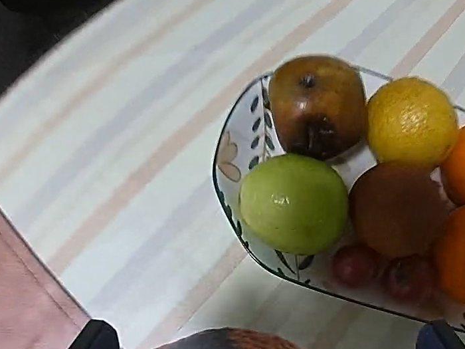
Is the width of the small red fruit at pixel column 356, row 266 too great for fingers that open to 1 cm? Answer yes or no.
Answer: Yes.
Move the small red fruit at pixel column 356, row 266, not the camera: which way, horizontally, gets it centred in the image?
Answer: Left.
